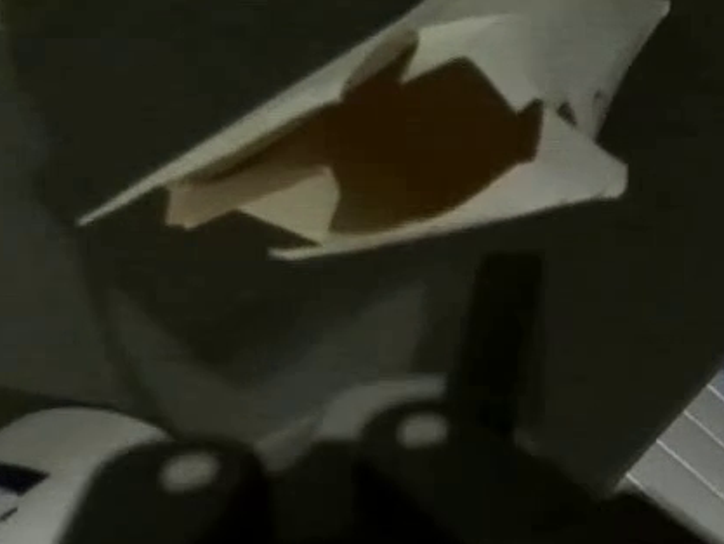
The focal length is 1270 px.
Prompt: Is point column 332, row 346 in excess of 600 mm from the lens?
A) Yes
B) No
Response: B

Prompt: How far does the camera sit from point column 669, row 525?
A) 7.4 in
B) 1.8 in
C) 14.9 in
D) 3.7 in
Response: D

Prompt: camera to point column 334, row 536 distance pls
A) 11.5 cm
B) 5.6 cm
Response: A

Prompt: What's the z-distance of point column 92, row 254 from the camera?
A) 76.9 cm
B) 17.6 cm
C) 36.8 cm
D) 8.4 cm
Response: C

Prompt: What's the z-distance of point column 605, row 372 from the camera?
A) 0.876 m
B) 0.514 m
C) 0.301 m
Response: C

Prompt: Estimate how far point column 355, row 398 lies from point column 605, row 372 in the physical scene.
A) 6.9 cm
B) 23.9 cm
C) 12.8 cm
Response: A

